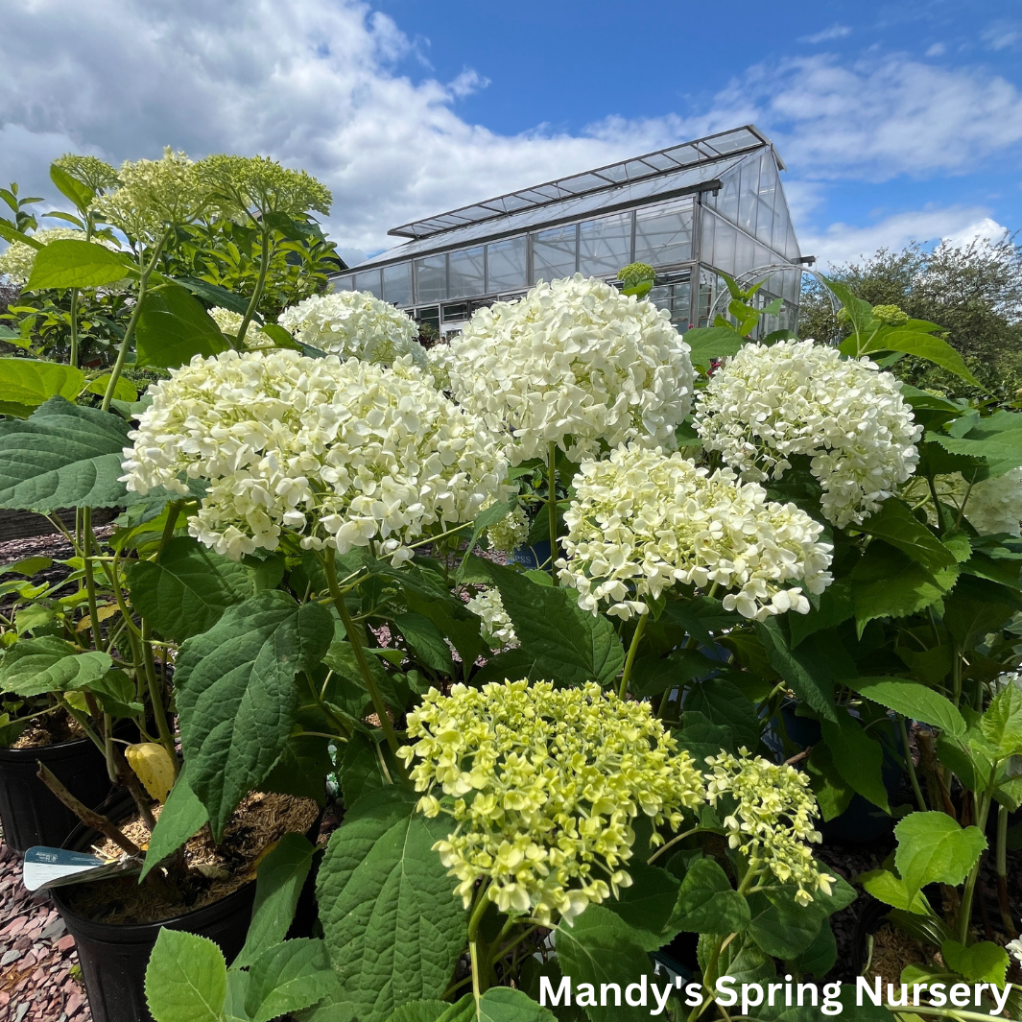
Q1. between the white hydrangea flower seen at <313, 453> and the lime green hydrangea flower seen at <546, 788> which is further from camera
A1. white hydrangea flower

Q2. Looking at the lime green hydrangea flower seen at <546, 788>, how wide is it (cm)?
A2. 14.1

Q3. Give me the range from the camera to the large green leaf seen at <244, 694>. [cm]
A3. 39.3

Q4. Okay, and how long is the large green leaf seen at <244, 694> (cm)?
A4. 13.7

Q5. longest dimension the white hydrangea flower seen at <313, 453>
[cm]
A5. 22.2

